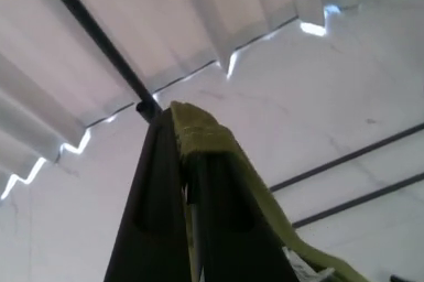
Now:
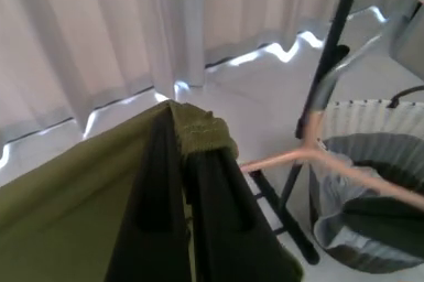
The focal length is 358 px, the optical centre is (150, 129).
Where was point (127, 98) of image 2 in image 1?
[268, 34]
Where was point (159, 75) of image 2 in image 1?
[304, 2]
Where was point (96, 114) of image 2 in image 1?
[237, 54]
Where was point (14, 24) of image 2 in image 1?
out of view
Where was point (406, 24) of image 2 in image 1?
out of view
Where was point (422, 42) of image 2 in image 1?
out of view
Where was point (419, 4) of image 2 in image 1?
out of view
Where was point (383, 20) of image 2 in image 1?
out of view
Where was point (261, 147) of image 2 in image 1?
out of view
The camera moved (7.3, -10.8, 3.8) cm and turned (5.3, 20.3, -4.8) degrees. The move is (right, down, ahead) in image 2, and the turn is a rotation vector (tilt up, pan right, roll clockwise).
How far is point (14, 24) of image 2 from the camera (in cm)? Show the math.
In image 1: out of view, so can't triangulate
Depth by eye ≈ 119.7 cm
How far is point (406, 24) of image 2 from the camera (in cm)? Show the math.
In image 1: out of view, so can't triangulate
Depth by eye ≈ 155.4 cm
